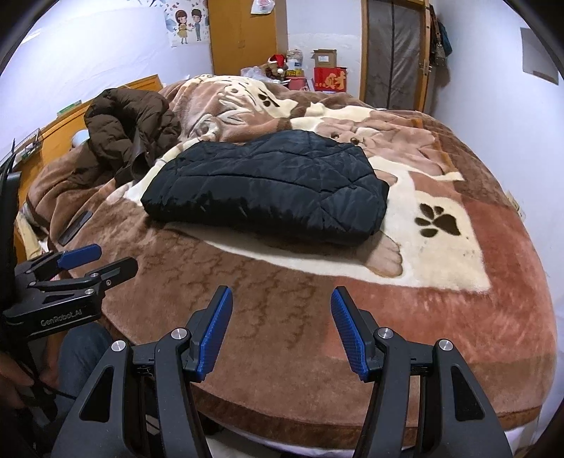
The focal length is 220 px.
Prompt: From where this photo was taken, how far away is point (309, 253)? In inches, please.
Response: Point (309, 253) appears at a camera distance of 14.8 inches.

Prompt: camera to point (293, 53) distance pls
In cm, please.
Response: In camera coordinates, point (293, 53) has a depth of 192.8 centimetres.

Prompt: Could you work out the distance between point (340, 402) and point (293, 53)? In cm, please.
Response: Between point (340, 402) and point (293, 53), the distance is 297.8 centimetres.

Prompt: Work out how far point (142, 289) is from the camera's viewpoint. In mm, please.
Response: Point (142, 289) is at a depth of 312 millimetres.

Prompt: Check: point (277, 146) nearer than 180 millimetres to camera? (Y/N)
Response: N

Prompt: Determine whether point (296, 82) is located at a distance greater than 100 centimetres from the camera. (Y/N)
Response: Y

